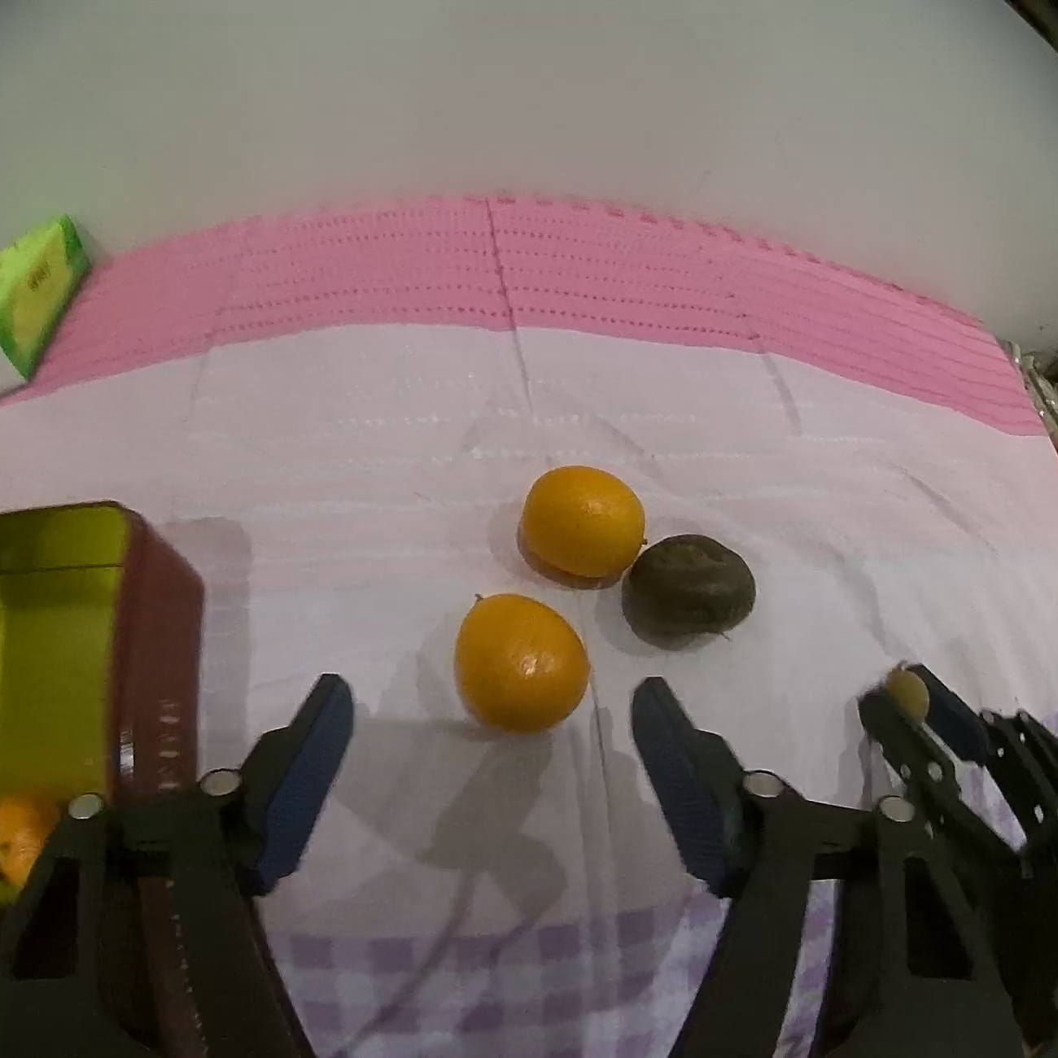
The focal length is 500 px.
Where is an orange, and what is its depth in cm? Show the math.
Pixel: (522, 662)
Opposite edges: (456, 643), (585, 686)
Size in the image = √((585 − 456)² + (686 − 643)²) = 136 px
Real size ≈ 3.8 cm
Distance = focal length × real size ÷ size in the image = 500 × 3.8 ÷ 136 = 14.0 cm
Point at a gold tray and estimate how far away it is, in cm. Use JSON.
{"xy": [79, 618], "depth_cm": 10.3}
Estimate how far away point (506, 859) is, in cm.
13.1
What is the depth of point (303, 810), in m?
0.079
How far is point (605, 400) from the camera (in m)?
0.209
